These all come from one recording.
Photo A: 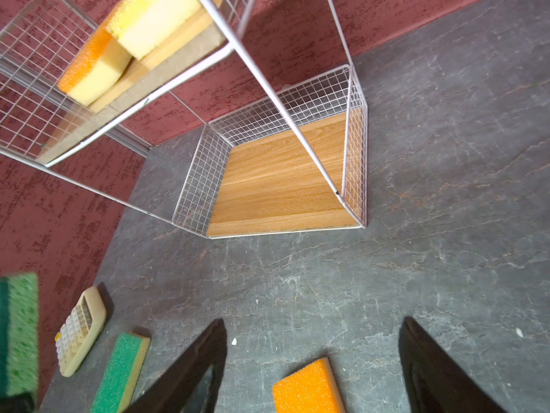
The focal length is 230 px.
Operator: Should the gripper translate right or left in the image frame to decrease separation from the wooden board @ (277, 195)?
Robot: Left
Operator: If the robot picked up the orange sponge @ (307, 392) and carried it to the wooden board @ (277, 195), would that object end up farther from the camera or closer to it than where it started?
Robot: Farther
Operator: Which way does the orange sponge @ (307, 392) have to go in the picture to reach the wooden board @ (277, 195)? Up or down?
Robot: Up
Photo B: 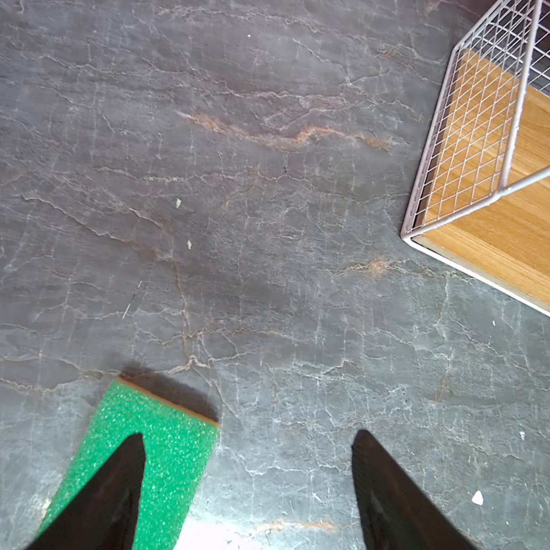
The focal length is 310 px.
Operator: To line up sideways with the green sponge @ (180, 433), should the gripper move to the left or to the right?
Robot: Left
